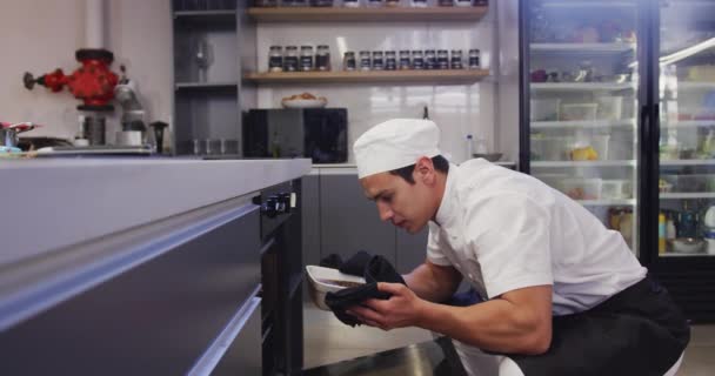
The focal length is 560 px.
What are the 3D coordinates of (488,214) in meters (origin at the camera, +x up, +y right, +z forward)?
(-0.06, 0.31, 1.31)

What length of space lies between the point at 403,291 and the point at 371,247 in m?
2.24

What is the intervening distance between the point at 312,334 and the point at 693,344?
6.35 feet

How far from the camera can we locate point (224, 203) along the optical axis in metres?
0.83

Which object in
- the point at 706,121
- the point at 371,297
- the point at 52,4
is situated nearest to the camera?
the point at 371,297

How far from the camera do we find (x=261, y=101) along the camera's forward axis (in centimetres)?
410

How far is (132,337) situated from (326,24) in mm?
3823

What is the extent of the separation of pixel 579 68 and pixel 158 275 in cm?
373

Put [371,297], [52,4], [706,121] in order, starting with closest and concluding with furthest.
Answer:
[371,297]
[706,121]
[52,4]

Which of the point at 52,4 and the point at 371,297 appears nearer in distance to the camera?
the point at 371,297

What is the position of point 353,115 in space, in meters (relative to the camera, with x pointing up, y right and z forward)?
(0.53, -0.03, 4.12)

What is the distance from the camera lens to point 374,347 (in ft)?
9.09

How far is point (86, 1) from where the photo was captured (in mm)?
3895

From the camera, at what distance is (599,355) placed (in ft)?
4.41

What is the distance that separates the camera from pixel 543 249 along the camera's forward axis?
1.25 metres

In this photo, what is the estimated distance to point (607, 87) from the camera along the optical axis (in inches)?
135

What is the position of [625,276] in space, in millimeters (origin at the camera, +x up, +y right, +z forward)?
(-237, 714, 1488)

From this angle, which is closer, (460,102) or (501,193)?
(501,193)

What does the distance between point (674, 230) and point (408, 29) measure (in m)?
2.23

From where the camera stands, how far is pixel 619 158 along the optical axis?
3.73 metres

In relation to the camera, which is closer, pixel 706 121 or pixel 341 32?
pixel 706 121

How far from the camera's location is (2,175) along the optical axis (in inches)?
10.0

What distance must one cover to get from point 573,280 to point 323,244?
2196 millimetres
